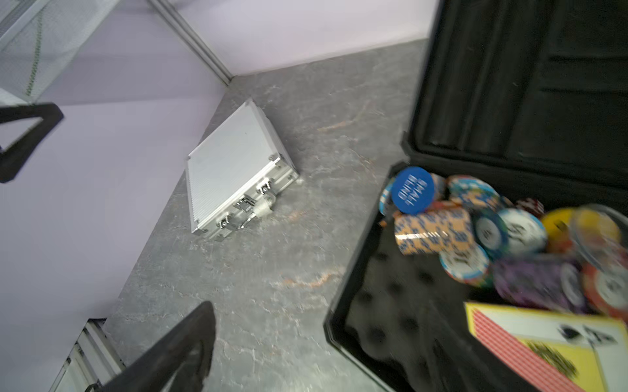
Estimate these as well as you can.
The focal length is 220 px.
- From the jaws, how far left or right is the silver case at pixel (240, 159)?
- 5.6 inches to the left
- Question for the scene: gripper goes 20 inches ahead in its facing direction — is the silver case still beyond it? Answer yes or no.
- no
